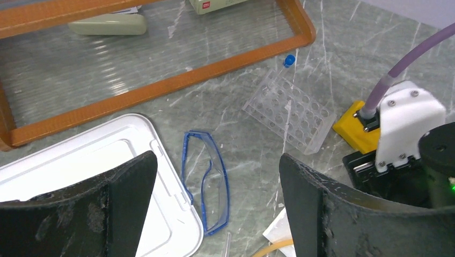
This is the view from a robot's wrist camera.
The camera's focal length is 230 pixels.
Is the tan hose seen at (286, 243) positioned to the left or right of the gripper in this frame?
right
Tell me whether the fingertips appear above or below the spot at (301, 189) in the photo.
above
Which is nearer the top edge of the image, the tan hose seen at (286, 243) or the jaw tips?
the jaw tips
